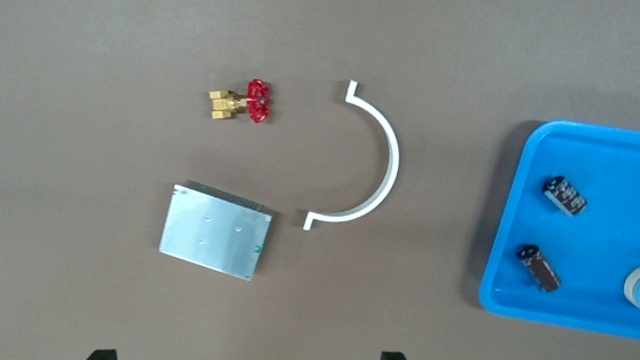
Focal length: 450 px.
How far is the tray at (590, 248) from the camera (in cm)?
58.7
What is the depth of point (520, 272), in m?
0.605
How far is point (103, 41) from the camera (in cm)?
56.1
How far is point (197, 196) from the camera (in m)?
0.570
